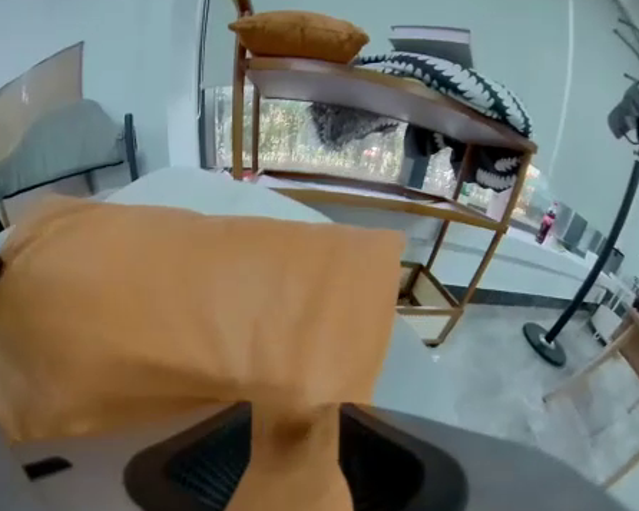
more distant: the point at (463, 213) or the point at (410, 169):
The point at (410, 169).
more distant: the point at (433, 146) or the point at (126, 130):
The point at (433, 146).
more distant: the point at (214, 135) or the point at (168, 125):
The point at (214, 135).
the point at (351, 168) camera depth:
96.4 cm.
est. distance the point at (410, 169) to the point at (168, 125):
92.6 cm.
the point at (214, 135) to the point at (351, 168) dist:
60.3 cm.
